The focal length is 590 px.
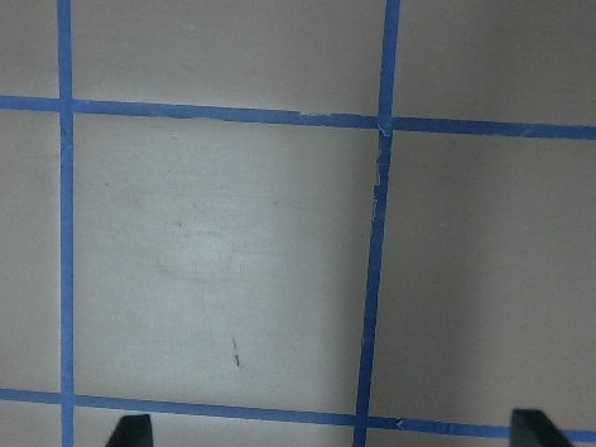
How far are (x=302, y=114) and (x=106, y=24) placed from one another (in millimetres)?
159

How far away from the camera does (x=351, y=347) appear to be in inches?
18.47

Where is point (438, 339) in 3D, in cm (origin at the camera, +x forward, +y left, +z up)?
(46.6, -11.1, -9.1)

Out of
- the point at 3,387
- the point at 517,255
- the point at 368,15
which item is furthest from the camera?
the point at 3,387

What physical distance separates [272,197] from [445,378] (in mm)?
200

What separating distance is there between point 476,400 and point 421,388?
0.045 metres

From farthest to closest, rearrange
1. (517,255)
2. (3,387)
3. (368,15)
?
(3,387) → (517,255) → (368,15)

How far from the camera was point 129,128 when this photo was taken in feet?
1.444

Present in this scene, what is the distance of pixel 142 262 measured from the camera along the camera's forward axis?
0.459 metres

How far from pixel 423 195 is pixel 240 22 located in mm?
187

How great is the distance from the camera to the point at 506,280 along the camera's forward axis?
456mm

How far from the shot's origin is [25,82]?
1.428ft

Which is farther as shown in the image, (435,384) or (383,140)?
(435,384)

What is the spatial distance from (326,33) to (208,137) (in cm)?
11.5

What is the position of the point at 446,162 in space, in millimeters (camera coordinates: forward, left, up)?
(441, -111, 46)

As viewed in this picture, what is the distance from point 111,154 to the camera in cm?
44.4

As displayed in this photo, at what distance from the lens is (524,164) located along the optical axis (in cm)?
44.0

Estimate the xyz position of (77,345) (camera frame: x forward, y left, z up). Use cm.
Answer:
(47.3, 17.9, -9.9)

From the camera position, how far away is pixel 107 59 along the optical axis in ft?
1.414

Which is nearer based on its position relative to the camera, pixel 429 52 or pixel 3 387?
pixel 429 52

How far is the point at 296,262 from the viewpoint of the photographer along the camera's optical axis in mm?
457

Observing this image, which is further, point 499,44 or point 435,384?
point 435,384

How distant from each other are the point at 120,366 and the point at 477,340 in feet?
0.943
